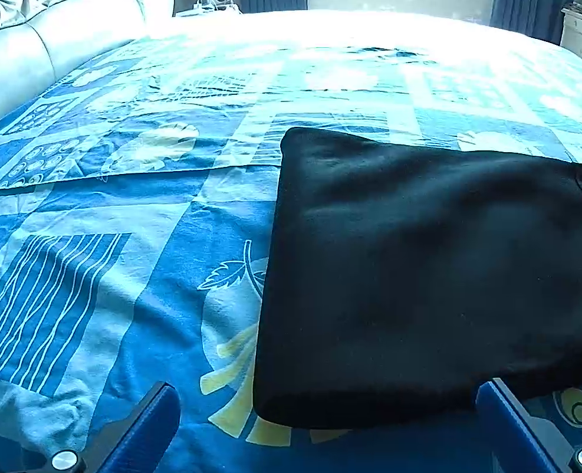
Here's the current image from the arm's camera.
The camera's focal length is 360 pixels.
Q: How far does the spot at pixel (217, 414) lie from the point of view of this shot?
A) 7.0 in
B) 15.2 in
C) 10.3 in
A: A) 7.0 in
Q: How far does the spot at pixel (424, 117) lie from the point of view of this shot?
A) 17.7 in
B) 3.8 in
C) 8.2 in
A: A) 17.7 in
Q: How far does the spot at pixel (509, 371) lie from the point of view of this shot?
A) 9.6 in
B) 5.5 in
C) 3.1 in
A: B) 5.5 in
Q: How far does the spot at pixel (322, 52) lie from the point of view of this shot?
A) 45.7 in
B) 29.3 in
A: B) 29.3 in
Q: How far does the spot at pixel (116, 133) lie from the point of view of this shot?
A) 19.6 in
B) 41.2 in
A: A) 19.6 in
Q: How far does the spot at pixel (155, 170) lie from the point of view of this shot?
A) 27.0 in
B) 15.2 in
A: B) 15.2 in
